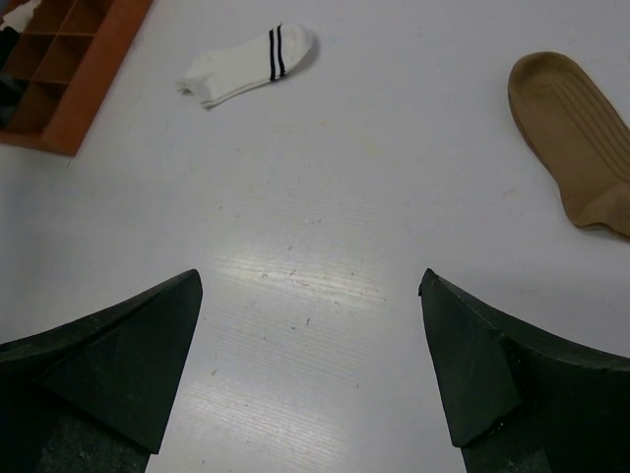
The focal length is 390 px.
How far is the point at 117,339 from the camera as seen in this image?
91mm

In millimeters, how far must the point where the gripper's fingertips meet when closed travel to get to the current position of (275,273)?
255

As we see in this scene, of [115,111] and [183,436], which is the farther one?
[115,111]

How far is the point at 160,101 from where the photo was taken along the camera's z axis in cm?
53.4

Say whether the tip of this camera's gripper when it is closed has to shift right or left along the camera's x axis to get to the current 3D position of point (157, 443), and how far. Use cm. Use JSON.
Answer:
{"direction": "left", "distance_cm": 4.3}

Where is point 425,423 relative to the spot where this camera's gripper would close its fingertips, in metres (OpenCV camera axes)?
(0.090, 0.136, 0.166)

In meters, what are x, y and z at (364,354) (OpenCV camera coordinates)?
(0.037, 0.107, 0.347)

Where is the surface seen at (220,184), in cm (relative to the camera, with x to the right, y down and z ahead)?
(-12.0, -5.9, 45.7)

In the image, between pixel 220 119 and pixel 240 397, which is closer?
pixel 240 397

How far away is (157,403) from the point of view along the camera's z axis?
0.113 metres

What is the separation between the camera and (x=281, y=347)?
37.2cm

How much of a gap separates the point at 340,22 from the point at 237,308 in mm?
371

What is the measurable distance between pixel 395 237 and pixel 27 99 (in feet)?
1.868

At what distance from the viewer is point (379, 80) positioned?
0.438 metres

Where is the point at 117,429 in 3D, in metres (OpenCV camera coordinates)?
(-0.049, 0.046, 0.091)

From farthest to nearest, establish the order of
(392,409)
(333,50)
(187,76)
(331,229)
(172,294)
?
(187,76) → (333,50) → (331,229) → (392,409) → (172,294)

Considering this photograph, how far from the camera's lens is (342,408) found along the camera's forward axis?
1.109ft

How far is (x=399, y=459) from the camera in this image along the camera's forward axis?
0.313 meters

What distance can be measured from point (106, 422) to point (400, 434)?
0.936ft

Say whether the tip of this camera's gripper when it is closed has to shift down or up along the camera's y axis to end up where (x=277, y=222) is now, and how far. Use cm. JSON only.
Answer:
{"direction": "up", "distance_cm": 3.2}

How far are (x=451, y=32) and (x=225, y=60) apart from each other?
28.7 cm

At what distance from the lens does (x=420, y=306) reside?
34.6cm

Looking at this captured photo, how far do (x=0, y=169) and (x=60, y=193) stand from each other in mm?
151

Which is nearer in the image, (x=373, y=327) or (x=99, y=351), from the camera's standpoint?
(x=99, y=351)

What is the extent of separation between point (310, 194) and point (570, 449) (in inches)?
14.45

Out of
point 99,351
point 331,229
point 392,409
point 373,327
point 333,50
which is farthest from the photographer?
point 333,50

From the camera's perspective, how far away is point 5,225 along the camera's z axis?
0.549 metres
